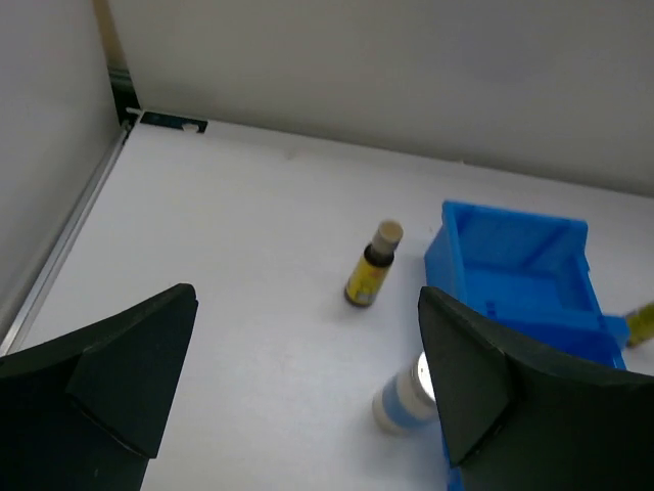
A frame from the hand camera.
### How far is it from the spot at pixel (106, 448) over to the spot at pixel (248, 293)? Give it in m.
0.44 m

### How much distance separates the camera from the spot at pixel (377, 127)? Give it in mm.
Roughly 708 mm from the viewpoint.

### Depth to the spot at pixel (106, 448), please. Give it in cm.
9 cm.

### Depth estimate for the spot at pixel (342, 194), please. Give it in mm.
The spot at pixel (342, 194) sits about 652 mm away.

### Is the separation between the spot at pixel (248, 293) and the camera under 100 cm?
yes

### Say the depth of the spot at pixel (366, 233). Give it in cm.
The camera is 61 cm from the spot at pixel (366, 233).

